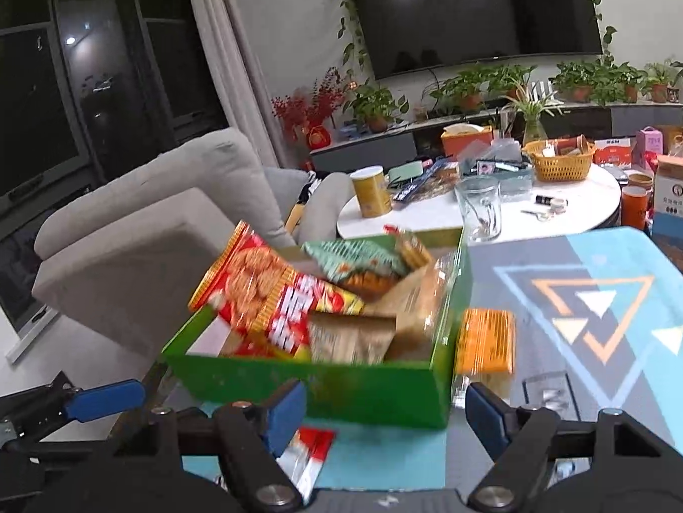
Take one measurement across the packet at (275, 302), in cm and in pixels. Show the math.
Real span ≈ 6.9 cm
Edge pixels: (250, 341), (297, 271)
Span in the image = √((297 − 250)² + (341 − 271)²) = 84 px
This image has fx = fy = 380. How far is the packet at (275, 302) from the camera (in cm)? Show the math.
Distance from the camera = focal length × real span ÷ span in the image = 380 × 6.9 ÷ 84 = 31.2 cm
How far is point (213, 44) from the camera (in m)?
1.652
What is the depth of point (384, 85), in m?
2.097
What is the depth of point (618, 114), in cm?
180.8
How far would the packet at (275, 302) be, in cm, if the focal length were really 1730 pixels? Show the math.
Distance from the camera = focal length × real span ÷ span in the image = 1730 × 6.9 ÷ 84 = 142.1 cm
